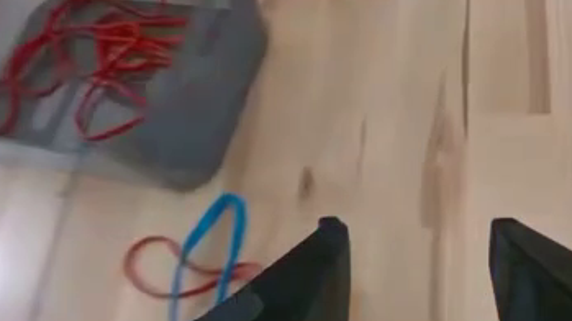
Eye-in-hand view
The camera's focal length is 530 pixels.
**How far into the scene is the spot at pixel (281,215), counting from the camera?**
28.5 cm or so.

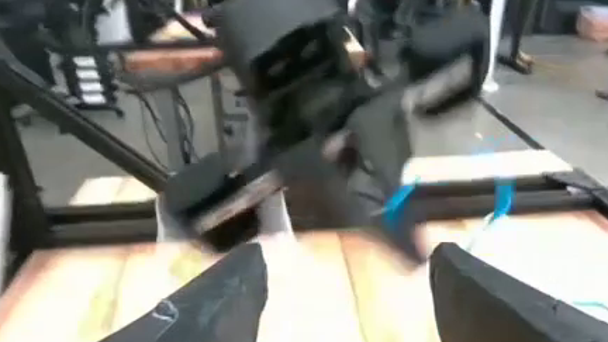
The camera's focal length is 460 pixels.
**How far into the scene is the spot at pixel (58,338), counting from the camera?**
43.2 cm or so.

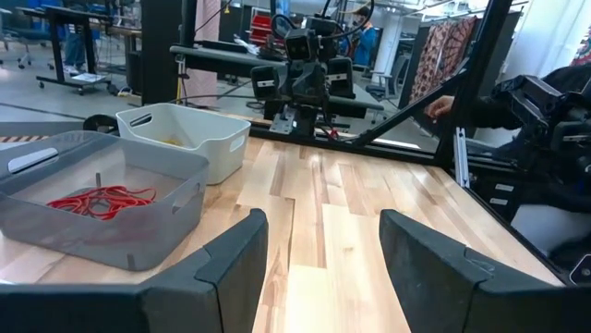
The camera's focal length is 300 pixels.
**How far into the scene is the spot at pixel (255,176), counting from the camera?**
53.9 cm or so.

